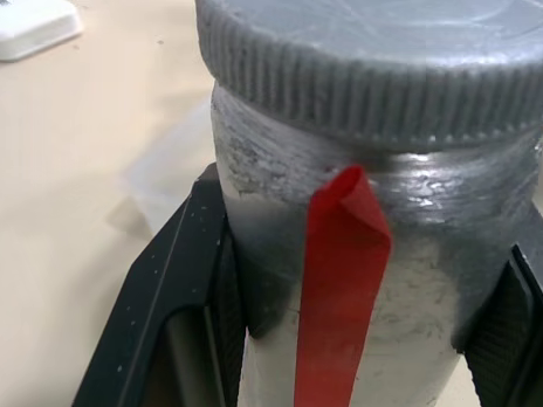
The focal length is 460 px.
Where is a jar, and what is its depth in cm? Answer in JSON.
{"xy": [407, 314], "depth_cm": 6.0}
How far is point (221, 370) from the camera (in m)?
0.064
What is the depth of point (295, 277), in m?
0.061
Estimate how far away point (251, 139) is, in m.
0.057
